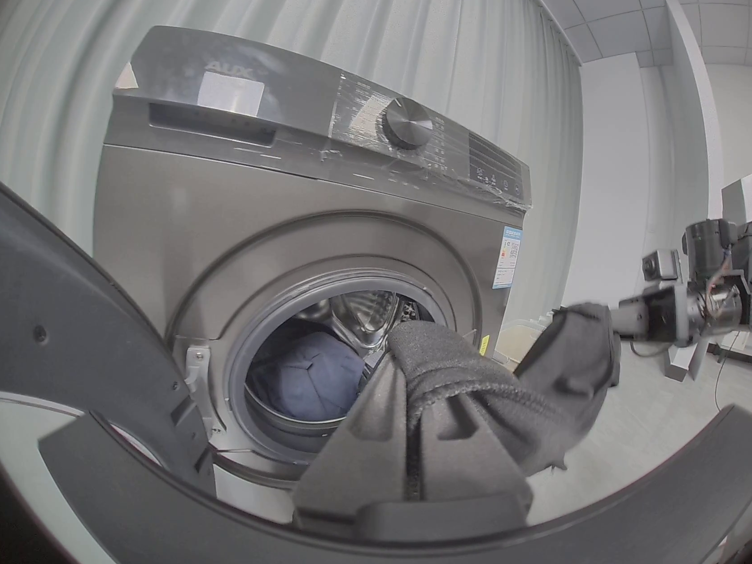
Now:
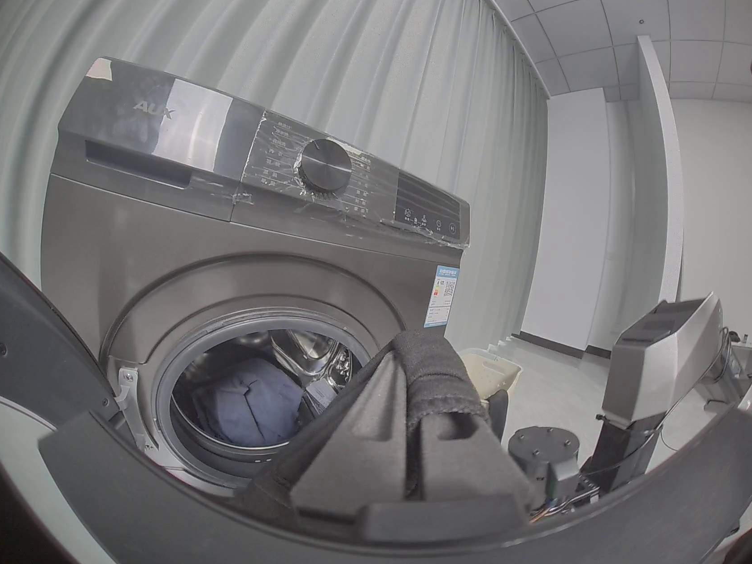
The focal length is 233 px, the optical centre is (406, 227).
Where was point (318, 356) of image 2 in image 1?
[375, 328]
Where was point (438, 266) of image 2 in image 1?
[505, 227]
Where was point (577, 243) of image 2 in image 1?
[617, 215]
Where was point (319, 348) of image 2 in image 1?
[374, 322]
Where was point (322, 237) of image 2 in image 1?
[406, 194]
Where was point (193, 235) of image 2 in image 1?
[280, 195]
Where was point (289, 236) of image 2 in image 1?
[376, 193]
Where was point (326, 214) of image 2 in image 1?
[410, 171]
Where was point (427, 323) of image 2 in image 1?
[495, 285]
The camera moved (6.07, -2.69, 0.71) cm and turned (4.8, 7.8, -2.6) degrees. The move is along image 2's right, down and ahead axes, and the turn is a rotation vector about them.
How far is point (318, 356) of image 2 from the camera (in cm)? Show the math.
Match in image 1: (375, 328)
Lens distortion: too large to triangulate
Depth ~ 58.5 cm
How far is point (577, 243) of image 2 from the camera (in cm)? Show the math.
Match in image 1: (617, 215)
Lens distortion: too large to triangulate
Depth ~ 200.4 cm
